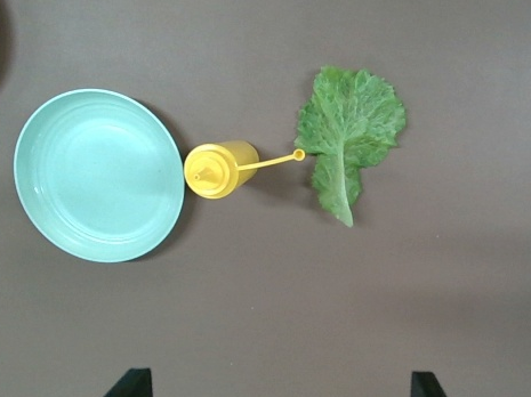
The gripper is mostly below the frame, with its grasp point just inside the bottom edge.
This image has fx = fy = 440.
[request] How far into the scene is the lettuce leaf, counting from the camera? In cm, please. Answer in a sentence.
[reply] It's 48.5 cm away.
[request] Relative to the hand, does the mint green plate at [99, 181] fall on the left or right? Answer in a sentence.
[reply] The answer is left.
[request] You're looking through the wrist camera. How would you move to aim straight at the lettuce leaf? In cm, please. Answer in a sentence.
[reply] That's 5.7 cm right and 13.7 cm up.
[request] Find the gripper-frame vertical offset from the pointing axis to the mint green plate. In cm, please. Tell me briefly.
[reply] Roughly 6.4 cm up.
[request] how far till the fingertips are even with the mint green plate
In cm, please. Answer in a sentence.
[reply] I'd say 37.0 cm.
